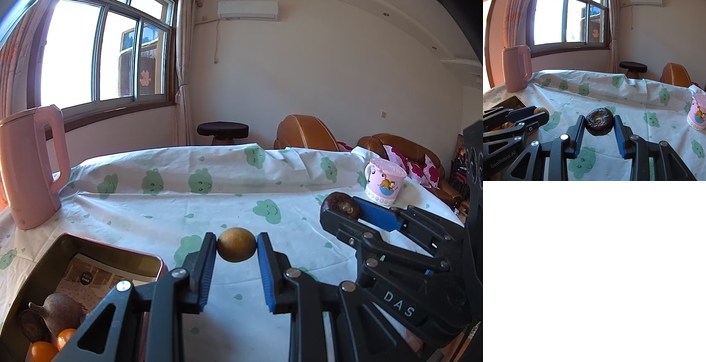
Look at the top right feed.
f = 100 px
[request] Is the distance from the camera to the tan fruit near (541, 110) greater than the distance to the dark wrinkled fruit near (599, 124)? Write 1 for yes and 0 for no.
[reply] 1
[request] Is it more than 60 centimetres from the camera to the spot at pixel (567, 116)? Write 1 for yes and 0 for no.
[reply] 0
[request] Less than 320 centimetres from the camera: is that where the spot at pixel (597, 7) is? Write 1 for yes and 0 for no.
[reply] 1
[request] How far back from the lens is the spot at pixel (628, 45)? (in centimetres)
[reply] 216.2 centimetres
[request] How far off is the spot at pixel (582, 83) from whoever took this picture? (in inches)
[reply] 14.5 inches
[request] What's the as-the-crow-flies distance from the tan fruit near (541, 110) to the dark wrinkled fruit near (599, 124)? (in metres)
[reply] 0.095 metres
